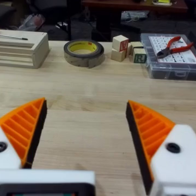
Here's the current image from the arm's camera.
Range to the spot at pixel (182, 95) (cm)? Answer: Looks like 45.5 cm.
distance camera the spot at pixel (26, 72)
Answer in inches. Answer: Maybe 19.4 in.
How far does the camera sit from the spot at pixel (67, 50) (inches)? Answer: Estimated at 20.9 in.
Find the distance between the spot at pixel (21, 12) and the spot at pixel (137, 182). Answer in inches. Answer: That's roughly 116.5 in.
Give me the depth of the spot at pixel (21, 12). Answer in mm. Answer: That's 2690 mm.
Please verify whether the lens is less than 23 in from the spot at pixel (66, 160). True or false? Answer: True
